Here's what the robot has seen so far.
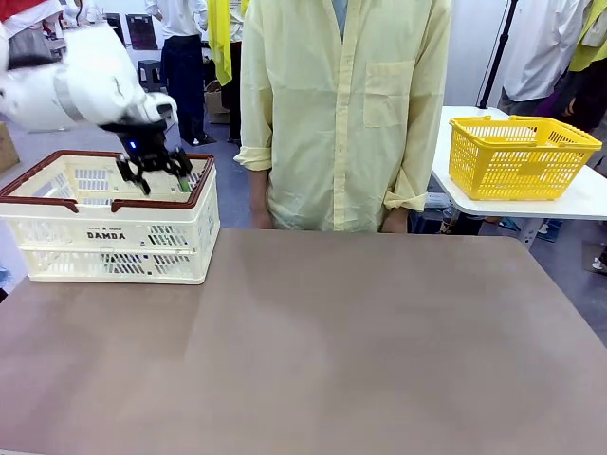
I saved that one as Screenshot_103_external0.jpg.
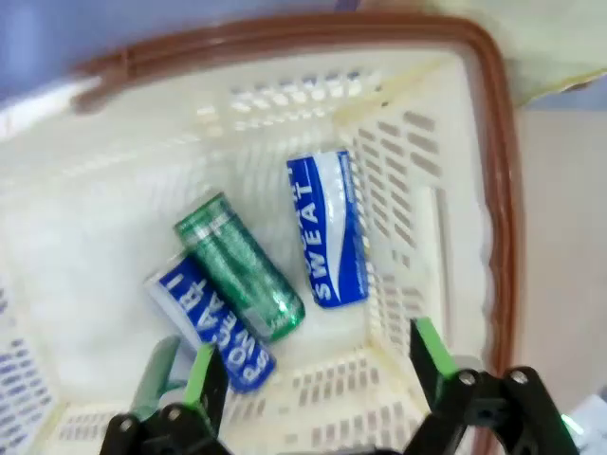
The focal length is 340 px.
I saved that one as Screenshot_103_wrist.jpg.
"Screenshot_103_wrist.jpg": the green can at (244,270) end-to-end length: 128 millimeters.
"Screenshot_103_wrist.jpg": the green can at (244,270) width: 48 millimeters.
